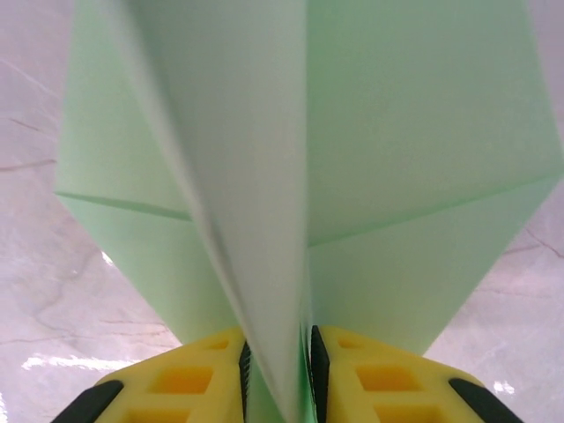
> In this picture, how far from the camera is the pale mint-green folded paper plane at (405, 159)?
roughly 8.2 centimetres
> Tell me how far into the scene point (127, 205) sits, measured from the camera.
roughly 8.6 centimetres
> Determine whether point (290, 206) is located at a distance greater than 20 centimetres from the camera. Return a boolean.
false
